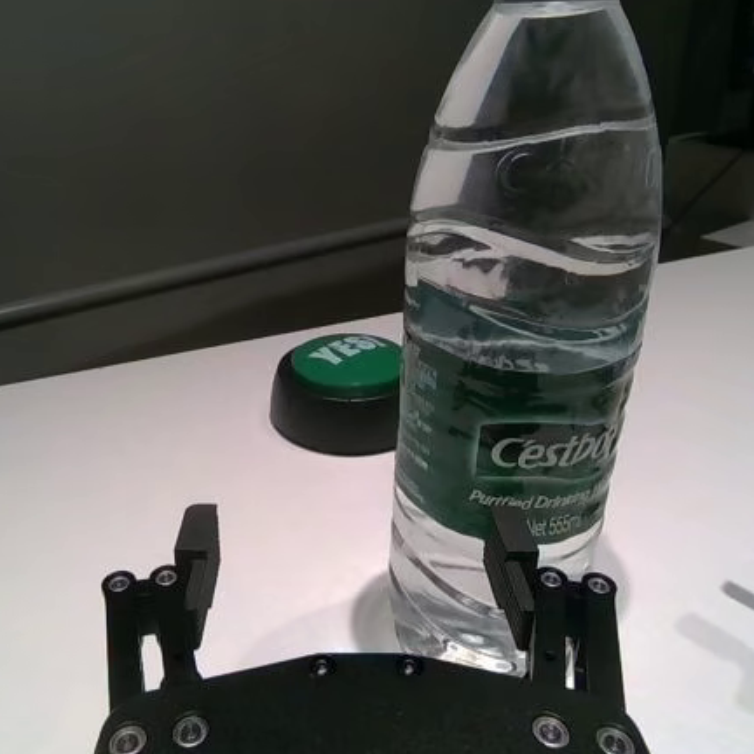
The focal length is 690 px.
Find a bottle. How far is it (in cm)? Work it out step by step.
Pixel: (534, 234)
Edges: (405, 277), (644, 305)
Apparent size = √((644 - 405)² + (305 - 277)²) = 241 px
Physical size ≈ 6.0 cm
Distance = focal length · physical size / apparent size = 690 · 6.0 / 241 = 17.2 cm
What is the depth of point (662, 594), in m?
0.26
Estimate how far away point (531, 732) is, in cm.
9.6
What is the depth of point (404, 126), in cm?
103.9
